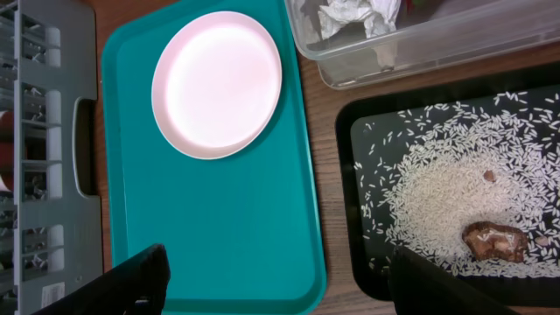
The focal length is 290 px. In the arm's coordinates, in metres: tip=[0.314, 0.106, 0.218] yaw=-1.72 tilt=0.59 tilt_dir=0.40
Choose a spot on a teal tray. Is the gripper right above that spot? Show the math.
Teal tray: pixel (226, 209)
Where the gripper would land: (345, 202)
Error right in the image ≈ -0.147 m
Error up in the image ≈ -0.015 m
Image right, in the arm's axes = (cos(yaw), sin(yaw)) = (cos(-1.72), sin(-1.72)) = (-0.149, -0.989)
Image up, in the arm's axes = (-sin(yaw), cos(yaw)) = (0.989, -0.149)
Move = error right * image right + error up * image up = -0.147 * (-0.149, -0.989) + (-0.015) * (0.989, -0.149) = (0.007, 0.148) m
New position = tip + move = (0.314, 0.106) + (0.007, 0.148) = (0.321, 0.254) m
Length of the move = sqrt(0.007^2 + 0.148^2) = 0.148 m
Lined up (within 0.02 m)? 0.148 >= 0.02, so no
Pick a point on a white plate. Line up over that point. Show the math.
White plate: pixel (216, 84)
Where the gripper would land: (345, 202)
Error right in the image ≈ -0.162 m
Error up in the image ≈ 0.145 m
Image right, in the arm's axes = (cos(yaw), sin(yaw)) = (cos(-1.72), sin(-1.72)) = (-0.149, -0.989)
Image up, in the arm's axes = (-sin(yaw), cos(yaw)) = (0.989, -0.149)
Move = error right * image right + error up * image up = -0.162 * (-0.149, -0.989) + 0.145 * (0.989, -0.149) = (0.168, 0.139) m
New position = tip + move = (0.314, 0.106) + (0.168, 0.139) = (0.482, 0.245) m
Length of the move = sqrt(0.168^2 + 0.139^2) = 0.218 m
Lined up already (within 0.02 m)? 0.218 >= 0.02, so no
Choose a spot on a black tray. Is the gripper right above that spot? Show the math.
Black tray: pixel (529, 291)
Where the gripper would land: (345, 202)
Error right in the image ≈ 0.157 m
Error up in the image ≈ -0.071 m
Image right, in the arm's axes = (cos(yaw), sin(yaw)) = (cos(-1.72), sin(-1.72)) = (-0.149, -0.989)
Image up, in the arm's axes = (-sin(yaw), cos(yaw)) = (0.989, -0.149)
Move = error right * image right + error up * image up = 0.157 * (-0.149, -0.989) + (-0.071) * (0.989, -0.149) = (-0.094, -0.145) m
New position = tip + move = (0.314, 0.106) + (-0.094, -0.145) = (0.220, -0.039) m
Length of the move = sqrt((-0.094)^2 + (-0.145)^2) = 0.173 m
Lined up (within 0.02 m)? 0.173 >= 0.02, so no
